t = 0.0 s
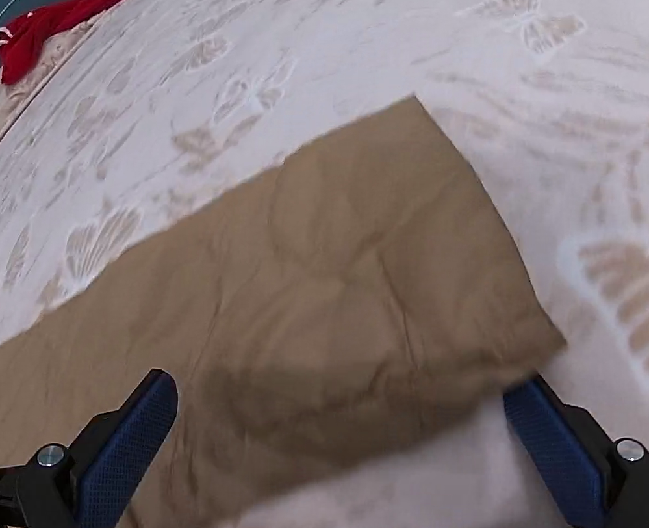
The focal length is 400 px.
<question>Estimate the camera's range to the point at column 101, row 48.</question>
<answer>63.2 cm.</answer>
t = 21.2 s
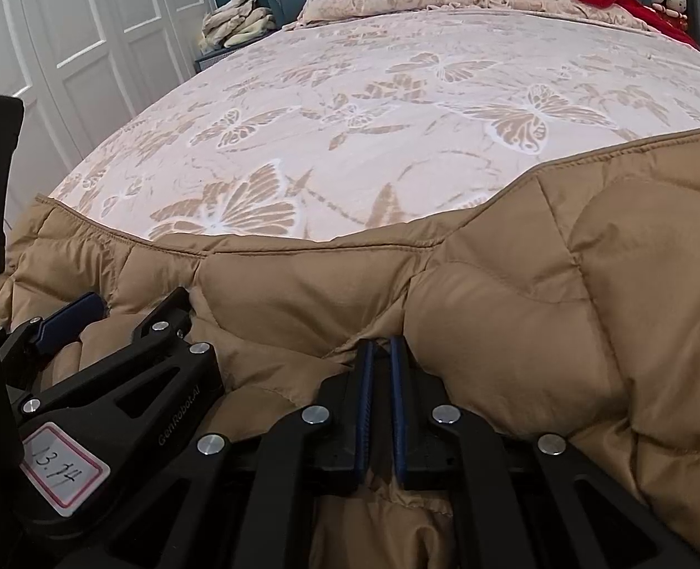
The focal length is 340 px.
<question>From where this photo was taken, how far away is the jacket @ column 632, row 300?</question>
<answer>6.6 cm.</answer>
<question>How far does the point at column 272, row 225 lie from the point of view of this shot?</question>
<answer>20.7 cm.</answer>
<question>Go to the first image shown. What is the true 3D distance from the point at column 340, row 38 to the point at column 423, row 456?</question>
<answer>22.4 cm.</answer>
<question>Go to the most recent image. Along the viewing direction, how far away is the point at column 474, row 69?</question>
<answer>34.4 cm.</answer>
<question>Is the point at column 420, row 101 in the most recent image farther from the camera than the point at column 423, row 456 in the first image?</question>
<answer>Yes.</answer>
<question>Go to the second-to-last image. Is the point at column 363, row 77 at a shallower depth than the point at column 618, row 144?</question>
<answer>No.</answer>
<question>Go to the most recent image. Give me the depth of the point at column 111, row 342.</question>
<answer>12.5 cm.</answer>
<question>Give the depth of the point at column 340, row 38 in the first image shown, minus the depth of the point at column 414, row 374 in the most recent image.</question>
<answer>12.3 cm.</answer>
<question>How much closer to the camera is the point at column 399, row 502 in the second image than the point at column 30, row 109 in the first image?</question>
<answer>69.0 cm.</answer>
